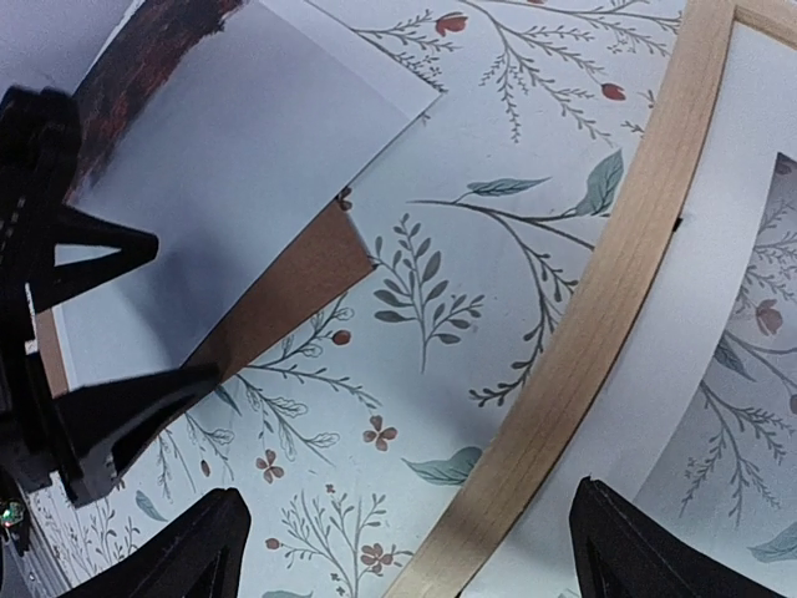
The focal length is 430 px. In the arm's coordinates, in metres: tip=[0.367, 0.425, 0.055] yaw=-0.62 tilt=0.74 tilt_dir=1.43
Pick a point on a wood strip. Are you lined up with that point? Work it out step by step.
Wood strip: at (549, 410)
Where the gripper would land if lowered vertically: (457, 475)
Gap right in the image ≈ 0.033 m
Gap up in the image ≈ 0.023 m
Image right, in the arm's axes = (cos(yaw), sin(yaw)) = (cos(-0.62), sin(-0.62)) = (0.814, -0.581)
Image up, in the arm's axes = (-sin(yaw), cos(yaw)) = (0.581, 0.814)
Move = gap right × image right + gap up × image up = 0.033 × (0.814, -0.581) + 0.023 × (0.581, 0.814) = (0.040, 0.000) m
Goal = tip + move = (0.367, 0.425) + (0.040, 0.000) = (0.407, 0.425) m
Distance to move = √(0.040² + 0.000²) = 0.040 m
Lined up (within 0.02 m)? 0.040 ≥ 0.02, so no
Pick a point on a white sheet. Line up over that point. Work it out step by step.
White sheet: at (280, 105)
Where the gripper would land if lowered vertically: (457, 475)
Gap right in the image ≈ -0.080 m
Gap up in the image ≈ 0.167 m
Image right, in the arm's axes = (cos(yaw), sin(yaw)) = (cos(-0.62), sin(-0.62)) = (0.814, -0.581)
Image up, in the arm's axes = (-sin(yaw), cos(yaw)) = (0.581, 0.814)
Move = gap right × image right + gap up × image up = -0.080 × (0.814, -0.581) + 0.167 × (0.581, 0.814) = (0.032, 0.182) m
Goal = tip + move = (0.367, 0.425) + (0.032, 0.182) = (0.399, 0.607) m
Distance to move = √(0.032² + 0.182²) = 0.185 m
Lined up before moving (within 0.02 m)? 0.185 ≥ 0.02, so no
